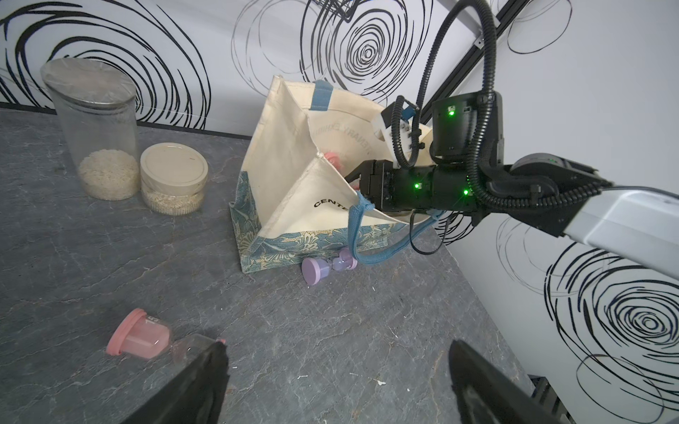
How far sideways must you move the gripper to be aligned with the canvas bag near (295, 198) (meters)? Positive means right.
-0.048
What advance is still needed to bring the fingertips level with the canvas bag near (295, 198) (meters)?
0.194
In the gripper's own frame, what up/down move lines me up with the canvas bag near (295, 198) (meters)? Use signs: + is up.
-0.022
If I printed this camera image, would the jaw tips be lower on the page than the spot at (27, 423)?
no
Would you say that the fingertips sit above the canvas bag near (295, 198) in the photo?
no
